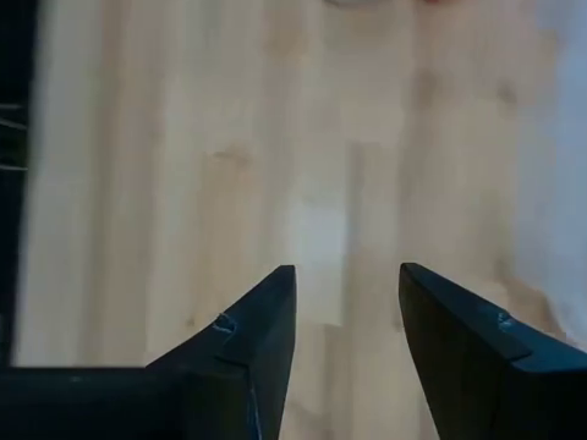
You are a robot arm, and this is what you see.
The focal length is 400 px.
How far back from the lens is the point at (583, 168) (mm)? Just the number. 297
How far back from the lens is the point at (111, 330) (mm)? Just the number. 384
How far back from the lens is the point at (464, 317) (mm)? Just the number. 75
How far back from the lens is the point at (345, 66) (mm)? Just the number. 346
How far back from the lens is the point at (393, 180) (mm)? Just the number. 331
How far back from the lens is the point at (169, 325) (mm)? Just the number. 370
